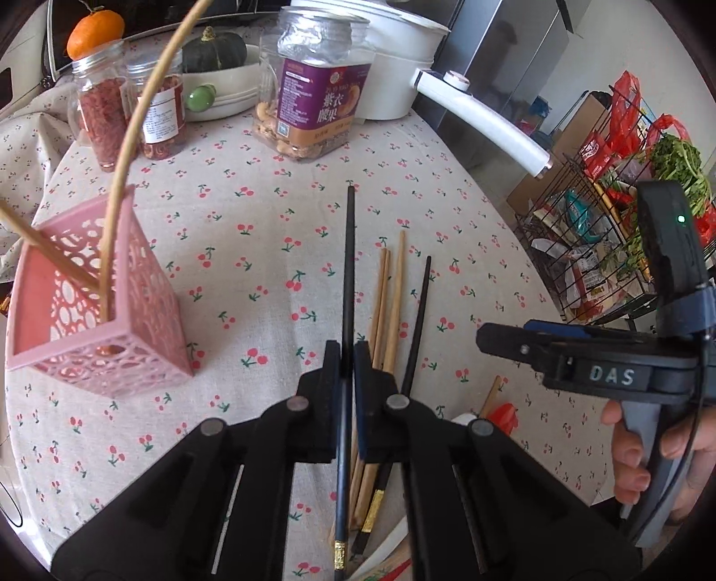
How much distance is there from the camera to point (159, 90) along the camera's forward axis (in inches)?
6.61

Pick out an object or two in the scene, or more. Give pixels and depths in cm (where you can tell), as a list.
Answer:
- purple-labelled nut jar (313, 90): 19.6 cm
- black chopstick (347, 286)
- pink lattice holder (103, 313)
- white bowl (223, 90): 23.6 cm

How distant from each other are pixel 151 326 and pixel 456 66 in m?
0.575

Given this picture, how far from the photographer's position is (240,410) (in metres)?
0.148

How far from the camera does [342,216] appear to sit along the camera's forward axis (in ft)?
0.817

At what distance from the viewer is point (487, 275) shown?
25.7 centimetres

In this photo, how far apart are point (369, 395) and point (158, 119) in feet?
0.968

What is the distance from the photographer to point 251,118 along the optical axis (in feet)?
0.981

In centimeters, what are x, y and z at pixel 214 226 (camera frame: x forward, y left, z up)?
(21.0, 11.0, 4.6)

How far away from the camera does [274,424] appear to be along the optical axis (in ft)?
0.225

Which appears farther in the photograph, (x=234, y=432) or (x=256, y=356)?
(x=256, y=356)

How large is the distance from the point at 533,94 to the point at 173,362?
127.4 centimetres

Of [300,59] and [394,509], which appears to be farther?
[300,59]

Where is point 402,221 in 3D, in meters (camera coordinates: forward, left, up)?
(0.264, -0.055, 0.058)

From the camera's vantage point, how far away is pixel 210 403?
0.145 metres

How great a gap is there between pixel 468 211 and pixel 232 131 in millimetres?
304

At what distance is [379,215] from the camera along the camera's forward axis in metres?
0.261

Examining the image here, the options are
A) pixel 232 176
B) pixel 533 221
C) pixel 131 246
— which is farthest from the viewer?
pixel 533 221
